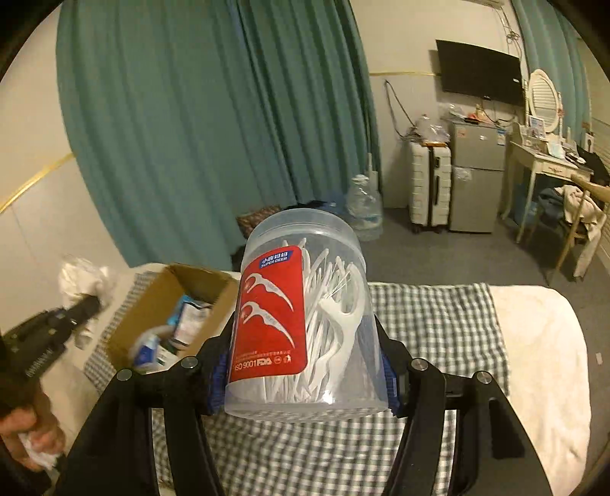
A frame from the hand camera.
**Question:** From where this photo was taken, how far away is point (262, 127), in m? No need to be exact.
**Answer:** Point (262, 127) sits about 1.74 meters away.

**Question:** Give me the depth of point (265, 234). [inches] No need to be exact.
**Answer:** It's 4 inches away.

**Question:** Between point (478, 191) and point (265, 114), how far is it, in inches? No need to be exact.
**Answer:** I get 69 inches.

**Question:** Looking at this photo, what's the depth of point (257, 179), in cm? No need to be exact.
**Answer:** The camera is 180 centimeters from point (257, 179).

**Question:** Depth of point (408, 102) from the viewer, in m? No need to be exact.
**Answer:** Around 1.33 meters.

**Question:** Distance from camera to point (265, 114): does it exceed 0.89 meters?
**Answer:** yes

